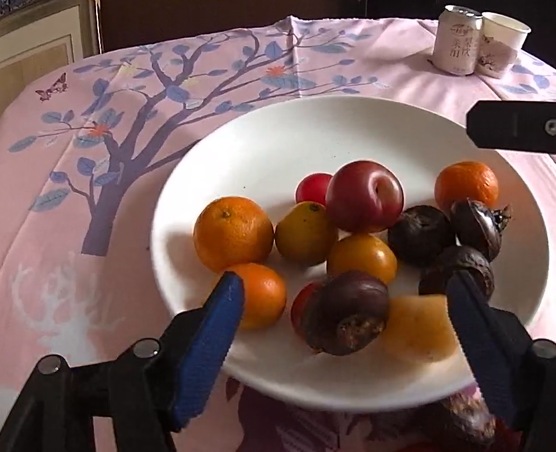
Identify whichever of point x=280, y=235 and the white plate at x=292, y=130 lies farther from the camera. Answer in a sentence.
Out of point x=280, y=235 and the white plate at x=292, y=130, the one further from the camera is the white plate at x=292, y=130.
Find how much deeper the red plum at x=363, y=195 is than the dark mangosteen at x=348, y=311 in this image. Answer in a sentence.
The depth of the red plum at x=363, y=195 exceeds that of the dark mangosteen at x=348, y=311 by 0.029 meters.
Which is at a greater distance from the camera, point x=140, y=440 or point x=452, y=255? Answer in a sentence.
Measured from the camera, the farther of point x=140, y=440 and point x=452, y=255 is point x=452, y=255.
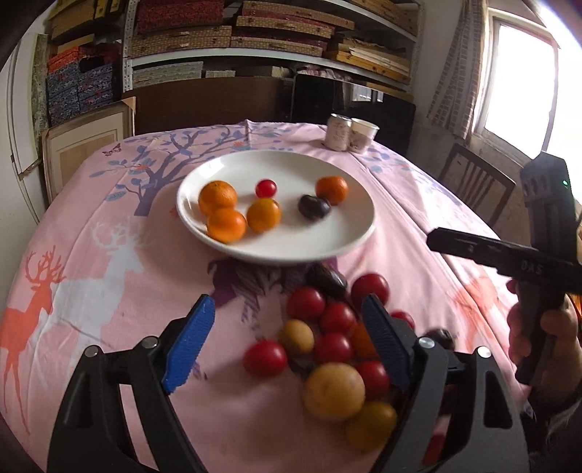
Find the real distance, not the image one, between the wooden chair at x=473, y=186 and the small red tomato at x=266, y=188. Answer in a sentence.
The straight-line distance between the wooden chair at x=473, y=186 and the small red tomato at x=266, y=188 is 0.957 meters.
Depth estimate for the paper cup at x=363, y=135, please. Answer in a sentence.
The depth of the paper cup at x=363, y=135 is 0.510 meters.
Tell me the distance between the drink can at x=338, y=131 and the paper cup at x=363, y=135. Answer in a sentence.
The straight-line distance between the drink can at x=338, y=131 and the paper cup at x=363, y=135 is 0.070 meters.
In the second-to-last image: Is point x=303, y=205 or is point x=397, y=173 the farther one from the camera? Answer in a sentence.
Of point x=303, y=205 and point x=397, y=173, the more distant from the viewpoint is point x=397, y=173.
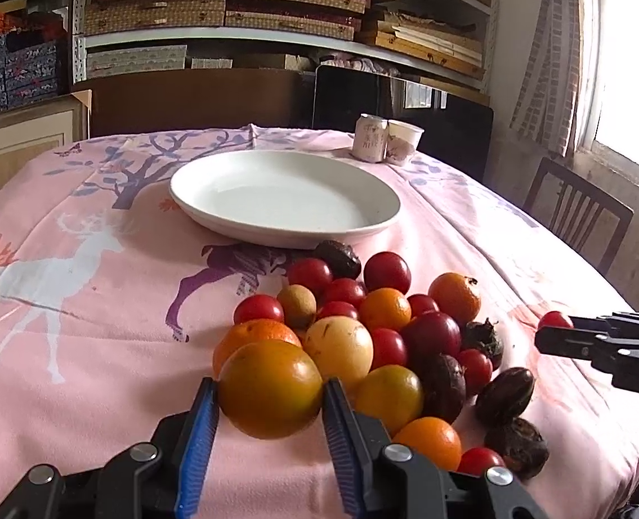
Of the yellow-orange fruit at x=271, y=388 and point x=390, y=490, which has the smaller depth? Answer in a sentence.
Comparing the yellow-orange fruit at x=271, y=388 and point x=390, y=490, the smaller distance from the camera belongs to point x=390, y=490.
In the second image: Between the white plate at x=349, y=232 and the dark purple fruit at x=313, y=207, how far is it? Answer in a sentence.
The estimated distance from the white plate at x=349, y=232 to the dark purple fruit at x=313, y=207 is 0.054 meters.
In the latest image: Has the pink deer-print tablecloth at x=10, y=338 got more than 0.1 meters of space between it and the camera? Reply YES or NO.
YES
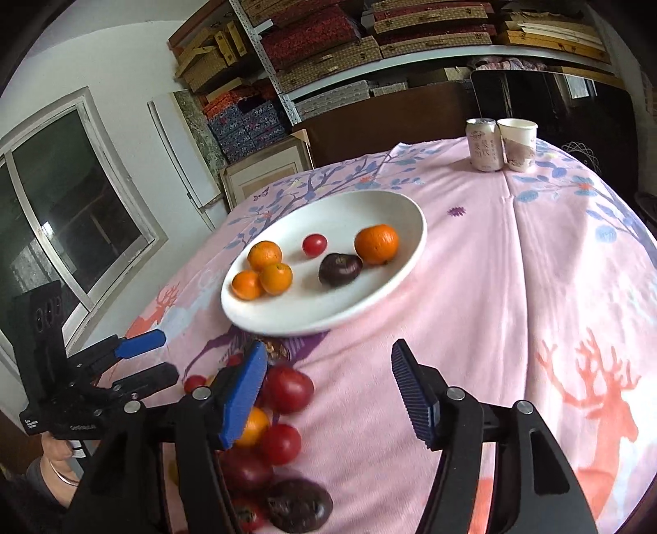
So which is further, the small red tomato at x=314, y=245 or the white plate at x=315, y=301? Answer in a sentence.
For the small red tomato at x=314, y=245 versus the white plate at x=315, y=301, the deeper object is the small red tomato.
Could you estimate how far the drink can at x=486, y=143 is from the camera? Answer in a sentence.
From the lens, the drink can at x=486, y=143 is about 0.316 meters away.
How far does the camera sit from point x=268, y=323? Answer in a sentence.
Point x=268, y=323 appears at a camera distance of 0.255 meters.
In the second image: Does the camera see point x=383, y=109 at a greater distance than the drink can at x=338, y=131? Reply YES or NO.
YES
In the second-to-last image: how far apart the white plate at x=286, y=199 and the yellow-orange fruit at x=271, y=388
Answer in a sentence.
Measured point to point, the white plate at x=286, y=199 and the yellow-orange fruit at x=271, y=388 are 0.334 meters apart.
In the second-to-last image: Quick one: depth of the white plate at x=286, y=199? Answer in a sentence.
The camera depth at the white plate at x=286, y=199 is 0.413 meters.
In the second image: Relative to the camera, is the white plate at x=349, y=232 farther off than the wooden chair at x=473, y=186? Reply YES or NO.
NO
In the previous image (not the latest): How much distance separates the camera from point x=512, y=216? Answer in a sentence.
Point x=512, y=216 has a depth from the camera of 0.532 meters.
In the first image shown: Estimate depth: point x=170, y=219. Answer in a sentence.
In camera coordinates, point x=170, y=219 has a depth of 0.222 meters.
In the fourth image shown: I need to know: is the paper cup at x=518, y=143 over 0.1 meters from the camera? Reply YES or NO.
YES
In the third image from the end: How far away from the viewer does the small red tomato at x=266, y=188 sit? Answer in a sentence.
The small red tomato at x=266, y=188 has a depth from the camera of 0.291 meters.
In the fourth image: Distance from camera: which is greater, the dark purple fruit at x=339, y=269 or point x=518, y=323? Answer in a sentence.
Of the pair the dark purple fruit at x=339, y=269 and point x=518, y=323, the one farther out is the dark purple fruit at x=339, y=269.
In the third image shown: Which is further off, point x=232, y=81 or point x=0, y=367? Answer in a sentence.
Comparing point x=0, y=367 and point x=232, y=81, the more distant object is point x=232, y=81.
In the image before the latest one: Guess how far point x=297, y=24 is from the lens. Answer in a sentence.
The camera is separated from point x=297, y=24 by 1.169 meters.
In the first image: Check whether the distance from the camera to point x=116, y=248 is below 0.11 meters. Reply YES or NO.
NO
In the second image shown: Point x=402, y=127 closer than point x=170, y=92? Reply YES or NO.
NO
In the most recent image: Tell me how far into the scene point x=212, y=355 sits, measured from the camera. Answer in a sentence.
The distance from the camera to point x=212, y=355 is 0.267 meters.
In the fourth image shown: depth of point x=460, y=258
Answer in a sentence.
The camera sees point x=460, y=258 at a depth of 0.234 meters.
